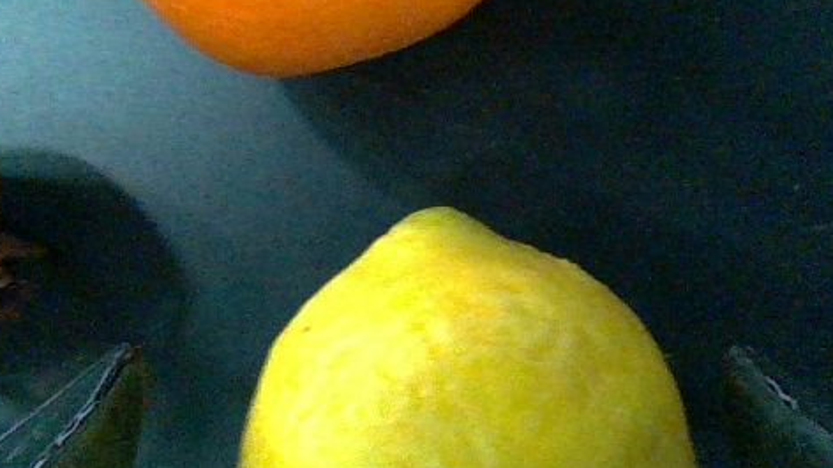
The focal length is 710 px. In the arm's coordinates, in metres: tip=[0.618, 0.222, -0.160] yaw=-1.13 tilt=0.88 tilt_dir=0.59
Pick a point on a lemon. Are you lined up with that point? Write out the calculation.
Lemon: pixel (466, 438)
Going straight down, the gripper lands at: (423, 373)
Gap right in the picture ~ 0.007 m
Gap up in the picture ~ -0.011 m
Picture right, in the arm's axes = (cos(yaw), sin(yaw)) = (cos(-1.13), sin(-1.13)) = (0.427, -0.904)
Picture up, in the arm's axes = (-sin(yaw), cos(yaw)) = (0.904, 0.427)
Move = gap right * picture right + gap up * picture up = 0.007 * (0.427, -0.904) + (-0.011) * (0.904, 0.427) = (-0.007, -0.011) m
Target = tip + move = (0.618, 0.222) + (-0.007, -0.011) = (0.611, 0.211) m
Length of the move = sqrt((-0.007)**2 + (-0.011)**2) = 0.013 m
Lined up (within 0.02 m)? 0.013 < 0.02, so yes
